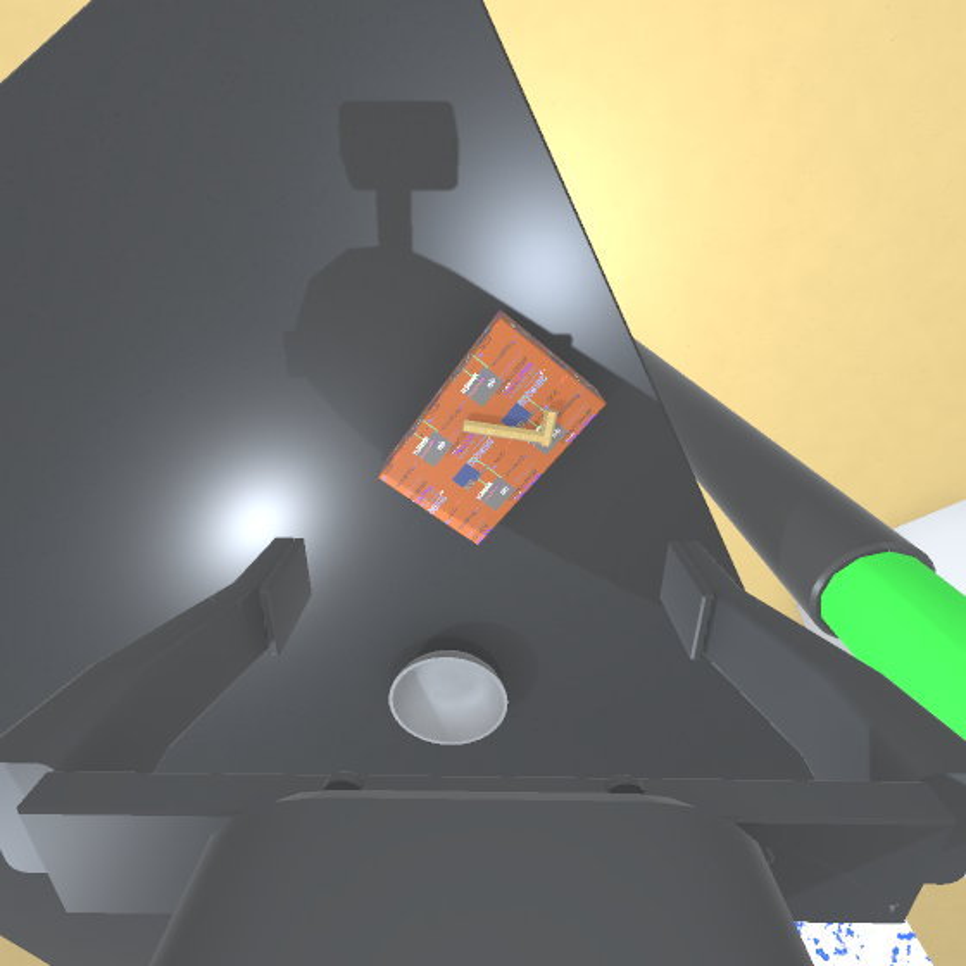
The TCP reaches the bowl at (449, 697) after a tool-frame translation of 0.032 metres left, 0.283 metres down and 0.240 metres forward.
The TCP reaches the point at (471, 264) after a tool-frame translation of 0.010 metres left, 0.069 metres up and 0.233 metres forward.
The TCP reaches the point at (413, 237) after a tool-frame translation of 0.045 metres left, 0.085 metres up and 0.233 metres forward.
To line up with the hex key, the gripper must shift right.
